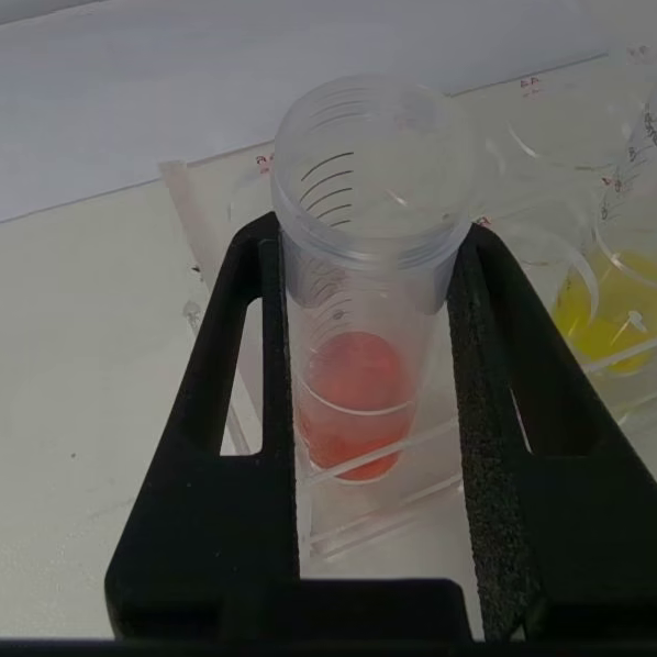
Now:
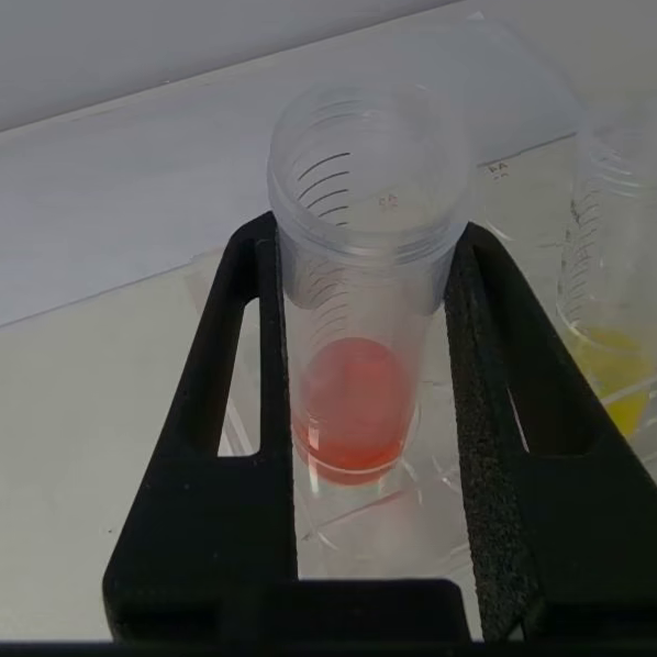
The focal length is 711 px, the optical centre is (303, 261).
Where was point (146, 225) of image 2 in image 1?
[125, 134]
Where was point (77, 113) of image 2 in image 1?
[51, 16]
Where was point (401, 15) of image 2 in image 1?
out of view
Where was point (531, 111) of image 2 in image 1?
[543, 33]
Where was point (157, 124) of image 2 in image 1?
[139, 30]
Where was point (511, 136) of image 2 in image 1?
[522, 57]
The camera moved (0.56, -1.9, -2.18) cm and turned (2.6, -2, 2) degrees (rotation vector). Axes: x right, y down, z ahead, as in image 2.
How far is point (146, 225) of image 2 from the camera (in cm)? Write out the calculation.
Same point in image 1: (125, 134)
Lens distortion: small
Without the rotation = (125, 134) rotated by (-2.6, 2, -2) degrees = (149, 174)
Shift in y = 174 - 225 = -51 px
Pixels from centre = 174 - 261 = -87 px
Depth = (focal length * move down - pixels from centre * move ahead) / shift = (711 * (-1.9) - (-87) * (-2.18)) / (-51) = (-1350.9 - 189.66) / (-51) = -1540.56 / (-51) = 30.2 cm
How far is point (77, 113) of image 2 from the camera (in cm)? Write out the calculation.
Same point in image 1: (51, 16)
Lens distortion: small
Without the rotation = (51, 16) rotated by (-2.6, 2, -2) degrees = (74, 62)
Shift in y = 62 - 113 = -51 px
Pixels from centre = 62 - 261 = -199 px
Depth = (focal length * move down - pixels from centre * move ahead) / shift = (711 * (-1.9) - (-199) * (-2.18)) / (-51) = (-1350.9 - 433.82) / (-51) = -1784.72 / (-51) = 35.0 cm
